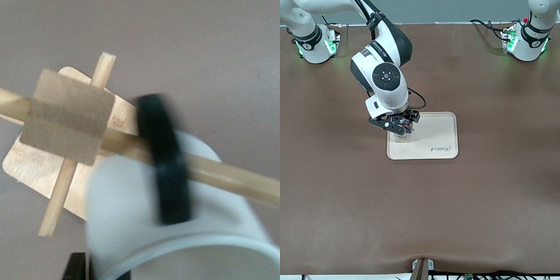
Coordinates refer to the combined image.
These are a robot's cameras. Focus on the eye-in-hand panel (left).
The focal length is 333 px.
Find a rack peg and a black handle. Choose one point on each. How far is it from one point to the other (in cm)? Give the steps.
Rack peg: pixel (246, 180), depth ≈ 11.9 cm
Black handle: pixel (165, 160), depth ≈ 11.6 cm
Offset in the image plane ≈ 3.0 cm
Depth offset = 11.9 - 11.6 = 0.3 cm
Distance = sqrt(offset in the image plane^2 + depth offset^2) = sqrt(3.0^2 + 0.3^2) = 3.0 cm
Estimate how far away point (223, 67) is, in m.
0.459
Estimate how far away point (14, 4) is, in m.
0.436
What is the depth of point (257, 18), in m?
0.463
